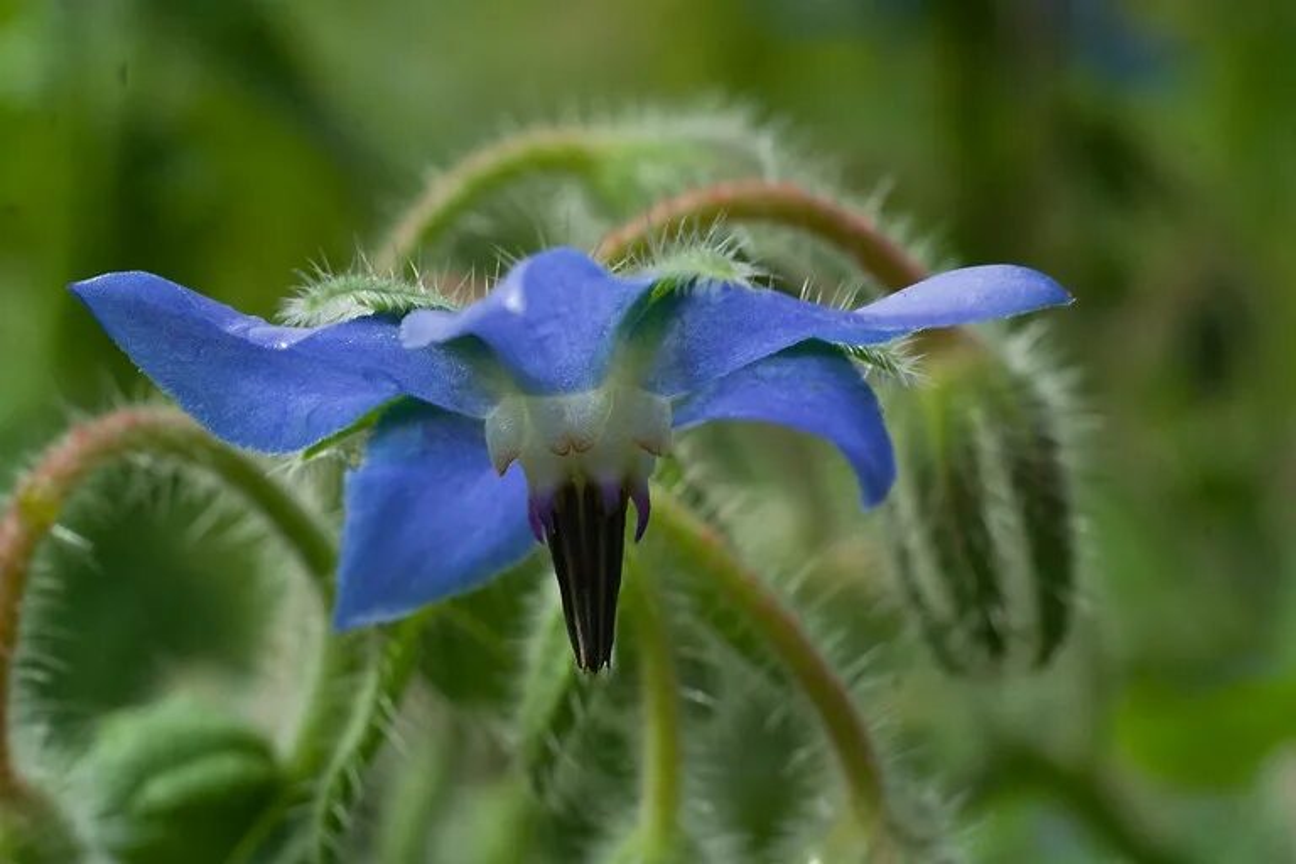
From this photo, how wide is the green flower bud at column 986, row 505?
To fit around the green flower bud at column 986, row 505, the fingers should spread 6 mm.
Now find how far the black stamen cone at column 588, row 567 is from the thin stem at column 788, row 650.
Between the thin stem at column 788, row 650 and the black stamen cone at column 588, row 567, the distance is 10 mm.
